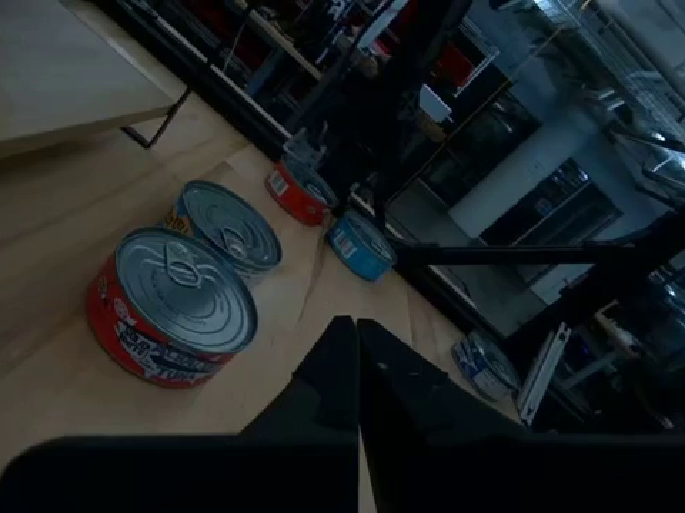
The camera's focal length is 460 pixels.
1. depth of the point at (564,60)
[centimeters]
360.7 cm
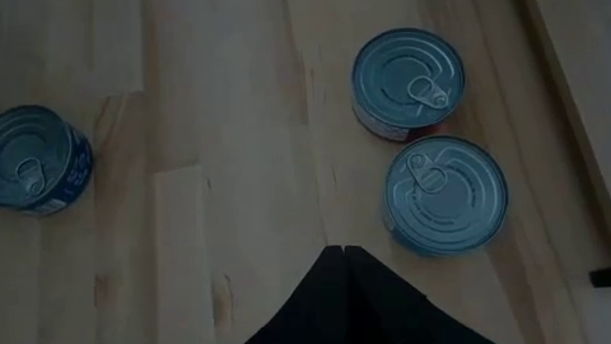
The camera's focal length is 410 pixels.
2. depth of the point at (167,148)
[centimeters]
34.8 cm
